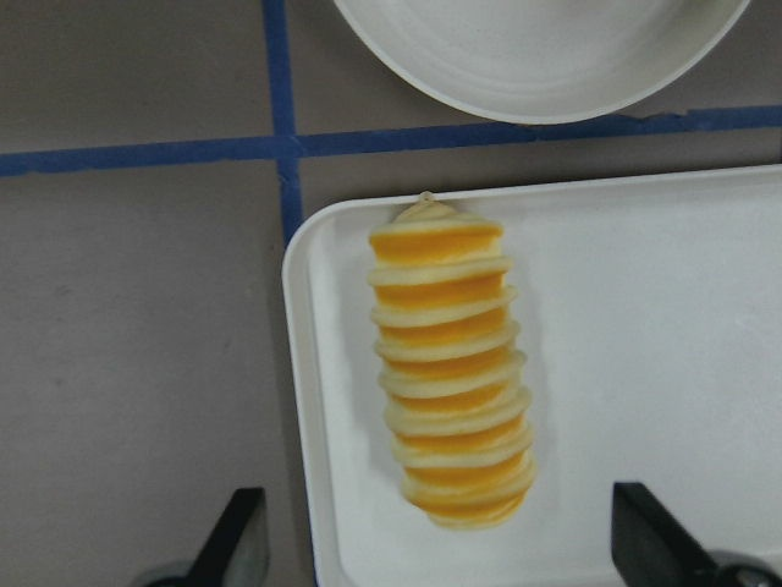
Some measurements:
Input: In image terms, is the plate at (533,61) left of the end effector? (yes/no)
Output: No
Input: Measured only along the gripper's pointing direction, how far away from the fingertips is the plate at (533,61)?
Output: 10.5 centimetres forward.
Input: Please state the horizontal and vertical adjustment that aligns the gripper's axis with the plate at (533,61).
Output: 5.0 centimetres right; 15.3 centimetres up.
